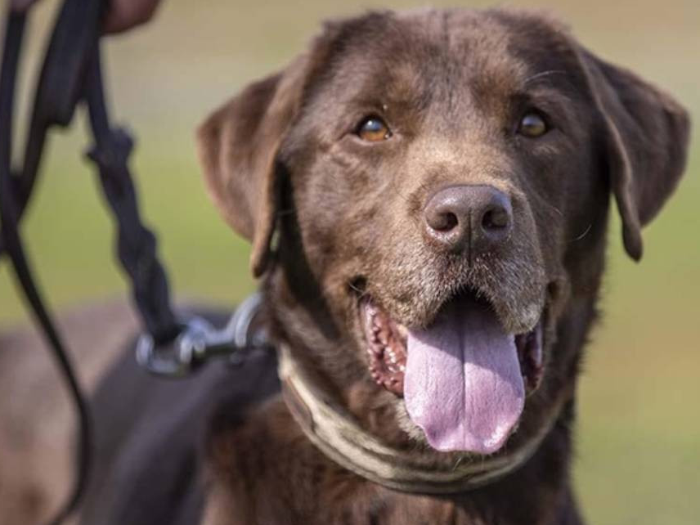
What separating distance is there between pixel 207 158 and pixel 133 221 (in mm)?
490

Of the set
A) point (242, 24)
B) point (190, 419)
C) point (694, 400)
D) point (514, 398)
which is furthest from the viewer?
point (242, 24)

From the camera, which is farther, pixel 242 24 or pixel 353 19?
pixel 242 24

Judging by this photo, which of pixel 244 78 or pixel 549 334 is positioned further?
pixel 244 78

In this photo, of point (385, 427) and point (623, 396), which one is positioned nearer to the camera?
point (385, 427)

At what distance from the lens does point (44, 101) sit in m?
4.19

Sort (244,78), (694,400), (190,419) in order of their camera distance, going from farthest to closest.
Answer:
1. (244,78)
2. (694,400)
3. (190,419)

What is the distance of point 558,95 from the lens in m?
3.68

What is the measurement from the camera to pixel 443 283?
3.30 meters

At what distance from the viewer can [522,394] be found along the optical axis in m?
3.35

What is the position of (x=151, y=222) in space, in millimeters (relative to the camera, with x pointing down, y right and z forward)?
(-420, -2060, 15939)

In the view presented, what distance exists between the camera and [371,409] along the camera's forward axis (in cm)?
362

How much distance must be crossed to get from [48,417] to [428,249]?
2040mm

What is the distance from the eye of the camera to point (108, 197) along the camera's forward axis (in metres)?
4.24

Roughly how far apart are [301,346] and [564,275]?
0.66m

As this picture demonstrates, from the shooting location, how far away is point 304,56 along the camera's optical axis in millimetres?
3780

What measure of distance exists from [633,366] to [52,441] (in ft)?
20.0

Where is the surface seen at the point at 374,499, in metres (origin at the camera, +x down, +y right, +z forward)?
(0.55, 0.06, 3.53)

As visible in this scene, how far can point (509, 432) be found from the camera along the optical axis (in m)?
3.31

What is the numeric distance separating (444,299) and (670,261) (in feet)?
35.9

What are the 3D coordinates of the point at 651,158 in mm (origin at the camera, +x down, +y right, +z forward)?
(-258, 746, 3773)

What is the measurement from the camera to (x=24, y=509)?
4.92 meters

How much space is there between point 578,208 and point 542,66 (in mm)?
359
